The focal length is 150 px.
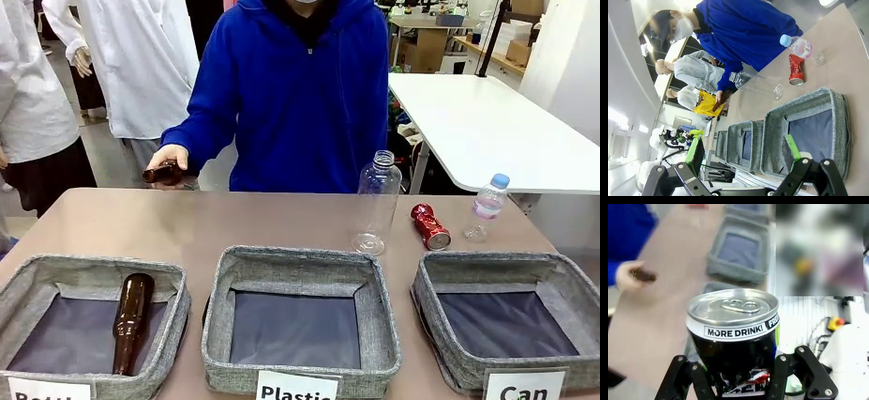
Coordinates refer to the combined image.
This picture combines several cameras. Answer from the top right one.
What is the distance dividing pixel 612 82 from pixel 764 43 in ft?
8.134

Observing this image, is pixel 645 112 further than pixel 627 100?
Yes

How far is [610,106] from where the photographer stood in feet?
6.038

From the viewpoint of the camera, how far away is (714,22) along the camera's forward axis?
617mm

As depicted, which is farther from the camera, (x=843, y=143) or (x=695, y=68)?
(x=695, y=68)

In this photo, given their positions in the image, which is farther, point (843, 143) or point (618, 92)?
point (618, 92)

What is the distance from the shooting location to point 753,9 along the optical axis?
54.4cm

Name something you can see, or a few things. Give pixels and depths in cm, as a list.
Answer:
- grey basket (803,102): 39.5 cm
- shiny red crushed can (796,69): 49.9 cm

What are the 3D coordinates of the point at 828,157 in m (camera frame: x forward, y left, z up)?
(0.315, -0.232, -0.145)

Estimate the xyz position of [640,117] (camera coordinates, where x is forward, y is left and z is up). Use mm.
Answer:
(3330, 2606, -431)

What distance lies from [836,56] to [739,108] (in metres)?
0.803

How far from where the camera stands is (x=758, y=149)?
1.864 ft

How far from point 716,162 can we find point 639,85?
2.539 meters

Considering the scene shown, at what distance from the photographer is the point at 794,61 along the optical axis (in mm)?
519

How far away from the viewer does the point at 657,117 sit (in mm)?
5038

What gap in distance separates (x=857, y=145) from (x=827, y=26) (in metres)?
0.406

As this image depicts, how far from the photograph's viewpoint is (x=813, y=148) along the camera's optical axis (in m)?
0.376

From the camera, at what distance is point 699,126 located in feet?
19.050
